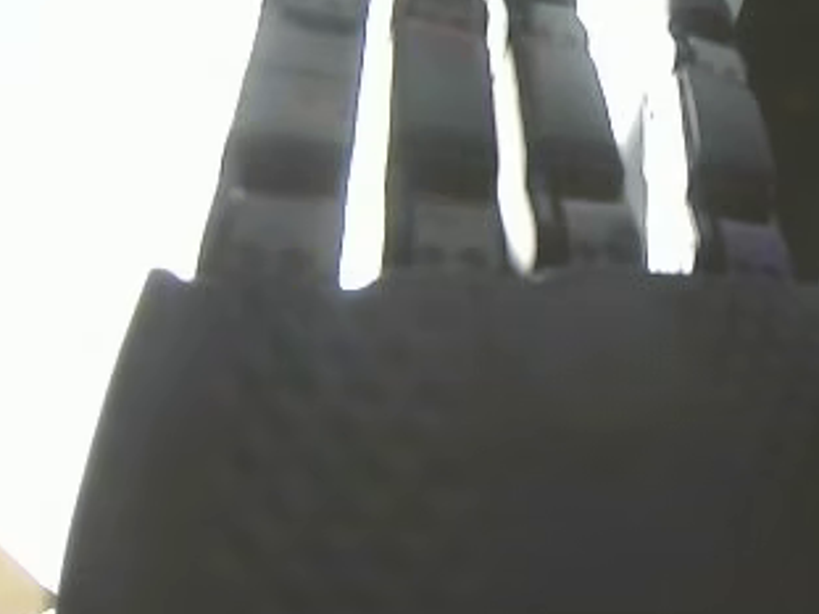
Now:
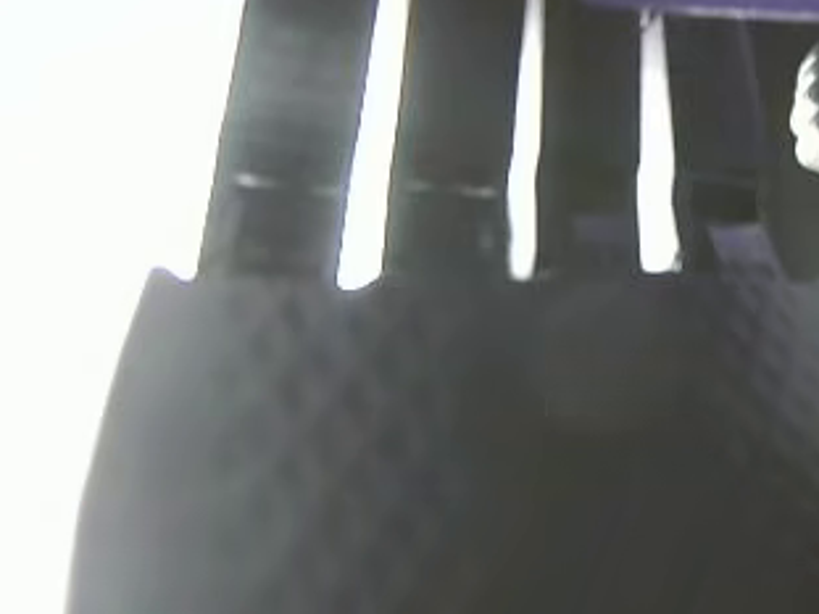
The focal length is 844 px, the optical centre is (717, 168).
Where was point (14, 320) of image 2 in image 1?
[186, 38]
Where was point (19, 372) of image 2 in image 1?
[174, 84]
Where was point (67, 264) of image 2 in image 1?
[239, 7]
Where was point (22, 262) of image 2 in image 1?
out of view
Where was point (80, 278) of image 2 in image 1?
[244, 22]
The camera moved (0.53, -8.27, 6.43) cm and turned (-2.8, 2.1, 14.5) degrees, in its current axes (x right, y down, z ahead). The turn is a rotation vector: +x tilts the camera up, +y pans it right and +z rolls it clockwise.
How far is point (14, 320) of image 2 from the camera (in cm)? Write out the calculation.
Same point in image 1: (186, 38)
Lens distortion: too large to triangulate
Estimated depth ≈ 35.8 cm
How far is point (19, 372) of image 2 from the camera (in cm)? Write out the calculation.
Same point in image 1: (174, 84)
Lens distortion: too large to triangulate
Estimated depth ≈ 36.5 cm
